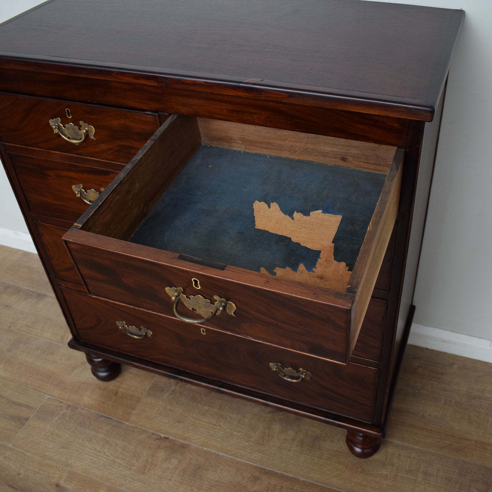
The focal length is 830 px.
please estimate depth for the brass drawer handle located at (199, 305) It's roughly 4.7 feet from the lens.
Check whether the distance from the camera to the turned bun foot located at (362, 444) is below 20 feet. Yep
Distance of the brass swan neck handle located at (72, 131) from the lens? Close to 5.6 feet.
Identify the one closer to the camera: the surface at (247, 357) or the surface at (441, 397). The closer one is the surface at (247, 357).
